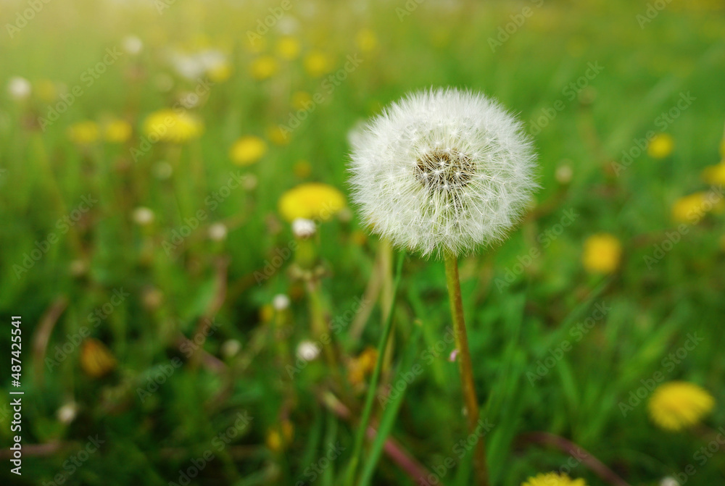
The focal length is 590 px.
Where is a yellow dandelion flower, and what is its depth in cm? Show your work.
Location: (311, 202)
Edge pixels: (278, 206), (344, 198)
Apparent size = sqrt((344 - 278)^2 + (206 - 198)^2) = 66 px
Real size: about 3.4 cm
Distance = focal length * real size / apparent size = 590 * 3.4 / 66 = 30.4 cm
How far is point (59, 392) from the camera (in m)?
0.260
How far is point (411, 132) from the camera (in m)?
0.178
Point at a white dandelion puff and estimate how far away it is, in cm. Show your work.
Location: (443, 172)
Edge pixels: (351, 179), (534, 165)
Apparent size = sqrt((534 - 351)^2 + (179 - 165)^2) = 184 px
Real size: about 5.5 cm
Distance = focal length * real size / apparent size = 590 * 5.5 / 184 = 17.6 cm
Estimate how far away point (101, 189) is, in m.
0.353
